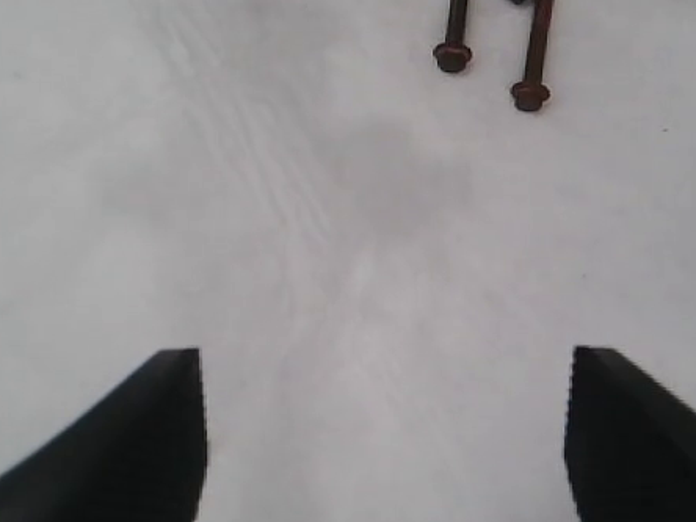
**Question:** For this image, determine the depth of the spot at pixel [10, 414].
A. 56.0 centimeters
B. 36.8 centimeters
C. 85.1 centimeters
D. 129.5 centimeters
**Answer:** B.

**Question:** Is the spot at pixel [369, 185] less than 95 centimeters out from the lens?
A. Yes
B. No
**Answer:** A.

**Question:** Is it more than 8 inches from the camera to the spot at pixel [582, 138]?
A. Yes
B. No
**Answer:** A.

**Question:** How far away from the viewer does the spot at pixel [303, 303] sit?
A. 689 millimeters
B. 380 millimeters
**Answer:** B.

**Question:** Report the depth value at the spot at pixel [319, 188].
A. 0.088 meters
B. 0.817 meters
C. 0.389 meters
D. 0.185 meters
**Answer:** C.

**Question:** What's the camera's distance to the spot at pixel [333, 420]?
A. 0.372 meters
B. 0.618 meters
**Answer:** A.

